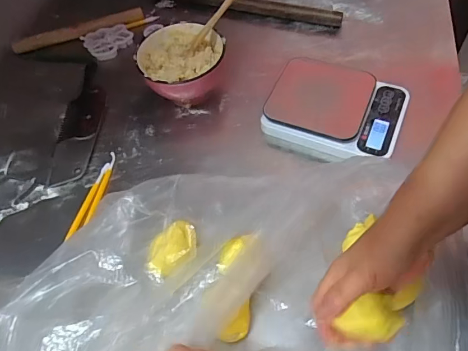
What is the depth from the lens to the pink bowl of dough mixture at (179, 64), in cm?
60.7
